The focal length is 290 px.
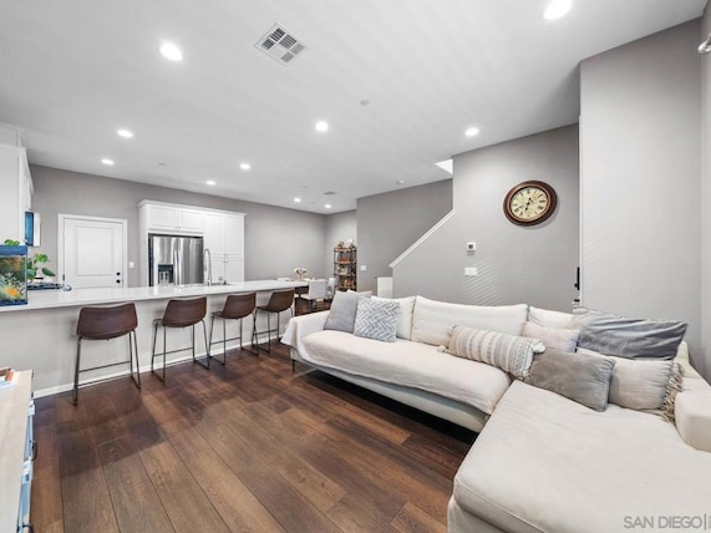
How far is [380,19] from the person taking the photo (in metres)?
1.86

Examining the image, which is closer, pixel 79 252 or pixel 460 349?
pixel 460 349

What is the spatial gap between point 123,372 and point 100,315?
877 mm

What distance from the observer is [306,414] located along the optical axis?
7.68ft

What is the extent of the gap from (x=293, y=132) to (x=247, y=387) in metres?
2.87

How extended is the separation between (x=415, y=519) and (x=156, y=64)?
3433 millimetres

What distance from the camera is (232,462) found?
177 cm

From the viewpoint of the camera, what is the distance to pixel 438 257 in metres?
4.31

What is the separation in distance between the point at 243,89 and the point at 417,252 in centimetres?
311

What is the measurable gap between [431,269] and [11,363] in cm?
465

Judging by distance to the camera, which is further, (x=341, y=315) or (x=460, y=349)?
(x=341, y=315)

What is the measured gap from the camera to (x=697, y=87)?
200 centimetres

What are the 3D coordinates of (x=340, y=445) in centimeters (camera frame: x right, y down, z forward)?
(-11, 122, 196)

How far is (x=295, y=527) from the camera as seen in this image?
136 centimetres

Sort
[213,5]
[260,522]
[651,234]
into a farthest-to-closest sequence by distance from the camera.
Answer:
[651,234]
[213,5]
[260,522]

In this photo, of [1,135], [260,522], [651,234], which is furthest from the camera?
[1,135]

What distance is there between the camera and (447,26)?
1.94 metres

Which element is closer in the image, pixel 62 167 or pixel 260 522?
pixel 260 522

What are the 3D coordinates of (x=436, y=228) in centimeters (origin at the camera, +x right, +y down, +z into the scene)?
(120, -57, 433)

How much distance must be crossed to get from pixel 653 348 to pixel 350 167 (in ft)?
13.4

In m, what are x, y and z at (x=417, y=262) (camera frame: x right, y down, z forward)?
(0.96, -0.07, 4.50)

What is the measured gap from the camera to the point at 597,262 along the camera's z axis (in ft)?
7.57

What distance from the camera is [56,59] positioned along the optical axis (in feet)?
6.73
